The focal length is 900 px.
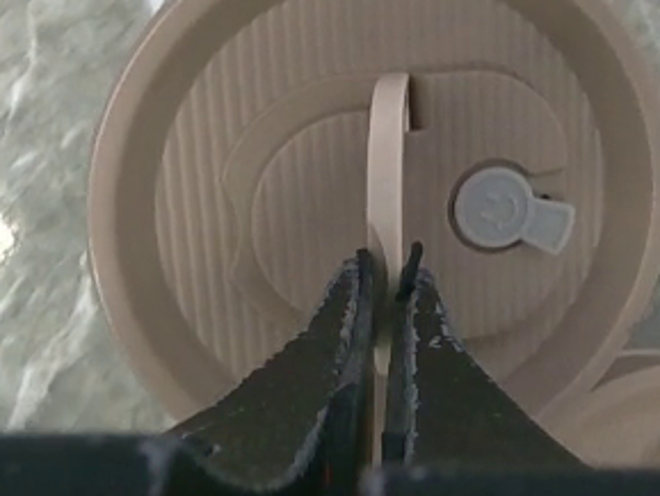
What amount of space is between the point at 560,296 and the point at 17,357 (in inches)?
5.57

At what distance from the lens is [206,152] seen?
0.170m

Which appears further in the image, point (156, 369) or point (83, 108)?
point (83, 108)

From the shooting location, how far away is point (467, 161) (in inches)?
6.93

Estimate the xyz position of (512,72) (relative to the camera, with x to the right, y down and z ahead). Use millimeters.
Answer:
(37, -35, 174)

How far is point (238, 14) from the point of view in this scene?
0.162m

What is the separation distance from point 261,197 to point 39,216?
9.3 centimetres

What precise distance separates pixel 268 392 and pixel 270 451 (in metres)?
0.017

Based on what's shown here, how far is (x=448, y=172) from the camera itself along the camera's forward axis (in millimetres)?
176

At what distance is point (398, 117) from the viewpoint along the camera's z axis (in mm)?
163

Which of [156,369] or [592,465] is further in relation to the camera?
[156,369]

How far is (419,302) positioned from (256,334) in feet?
0.205

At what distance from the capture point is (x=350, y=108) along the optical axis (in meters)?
0.170

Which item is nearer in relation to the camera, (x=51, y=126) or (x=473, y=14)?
(x=473, y=14)

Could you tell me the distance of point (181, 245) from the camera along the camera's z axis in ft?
0.571

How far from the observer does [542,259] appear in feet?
0.596

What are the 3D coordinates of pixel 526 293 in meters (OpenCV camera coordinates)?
(0.041, 0.009, 0.183)

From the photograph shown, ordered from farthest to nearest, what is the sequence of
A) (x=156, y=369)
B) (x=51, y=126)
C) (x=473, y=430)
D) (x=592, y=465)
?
(x=51, y=126) → (x=156, y=369) → (x=473, y=430) → (x=592, y=465)

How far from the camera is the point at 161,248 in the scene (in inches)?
6.85

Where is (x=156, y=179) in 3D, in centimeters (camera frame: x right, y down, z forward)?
(-3.2, -1.3, 17.0)

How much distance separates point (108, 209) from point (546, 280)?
8.7 centimetres

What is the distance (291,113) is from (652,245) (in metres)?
0.077

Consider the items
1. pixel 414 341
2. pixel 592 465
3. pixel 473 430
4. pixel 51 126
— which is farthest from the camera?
pixel 51 126
